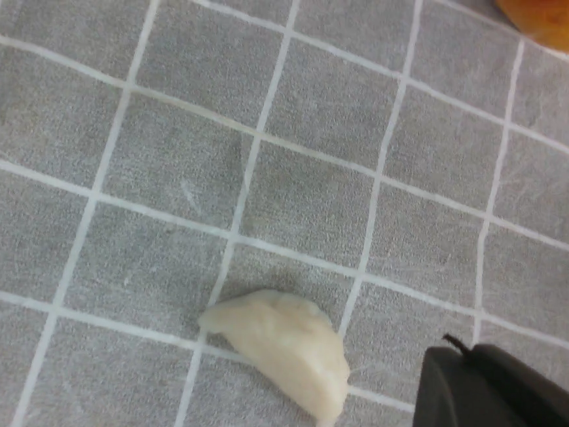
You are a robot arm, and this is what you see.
Input: How wide must the gripper open to fit around the pale dumpling?
Output: 2.9cm
Input: How far does the pale dumpling lie from the point of view of this shot?
Output: 19.7cm
Input: how long the pale dumpling in real life
Output: 4.9cm
